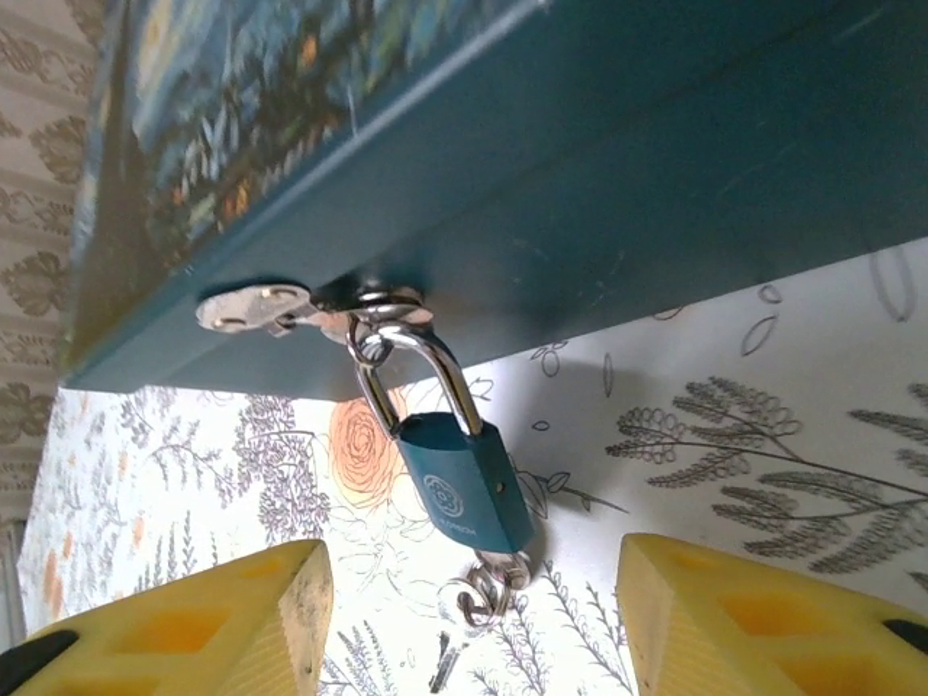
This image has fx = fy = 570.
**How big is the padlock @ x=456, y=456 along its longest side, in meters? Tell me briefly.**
close to 0.048m

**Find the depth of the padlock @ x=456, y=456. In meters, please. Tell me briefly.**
Somewhere near 0.100m.

